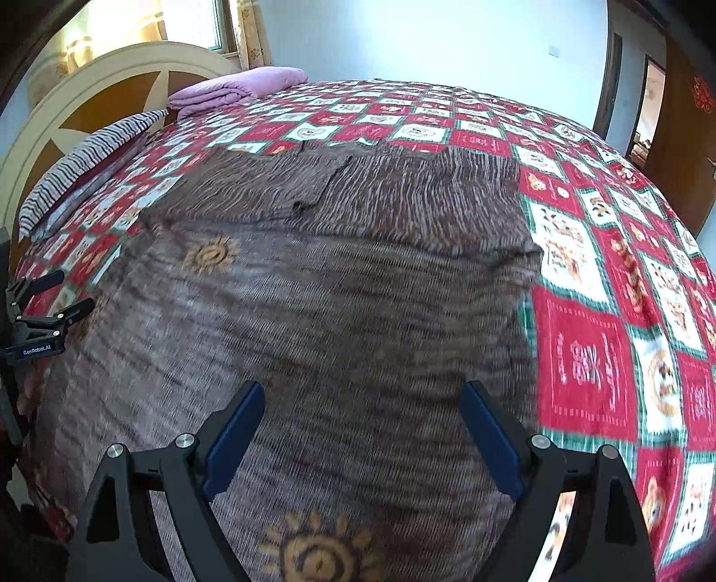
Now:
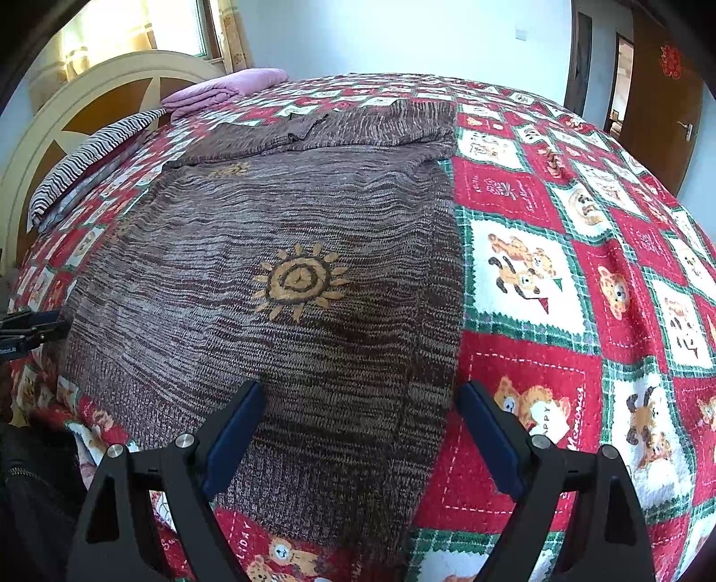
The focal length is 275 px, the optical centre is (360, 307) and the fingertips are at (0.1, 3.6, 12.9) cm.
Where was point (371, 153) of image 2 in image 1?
[422, 276]
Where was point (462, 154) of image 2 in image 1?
[543, 278]
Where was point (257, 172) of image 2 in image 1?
[248, 275]
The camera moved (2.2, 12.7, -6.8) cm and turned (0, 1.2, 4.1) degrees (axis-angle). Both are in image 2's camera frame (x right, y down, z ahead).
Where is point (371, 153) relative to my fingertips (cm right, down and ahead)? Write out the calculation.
In image 1: (422, 276)
Lens distortion: too large to triangulate
Estimated depth ≈ 23.7 cm
Right of the camera ≈ 1.0 cm
Down from the camera ≈ -14.9 cm
From the fingertips = (right, down, depth) − fingertips = (1.0, -14.9, 23.7) − (0.1, 3.6, 12.9) = (0.9, -18.5, 10.8) cm
Would closing now pinch that exact spot? no
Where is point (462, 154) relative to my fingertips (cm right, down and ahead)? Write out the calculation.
In image 1: (543, 278)
Lens distortion: too large to triangulate
Estimated depth ≈ 24.1 cm
Right of the camera ≈ 10.6 cm
Down from the camera ≈ -16.0 cm
From the fingertips = (right, down, depth) − fingertips = (10.6, -16.0, 24.1) − (0.1, 3.6, 12.9) = (10.5, -19.6, 11.2) cm
Would closing now pinch that exact spot? no
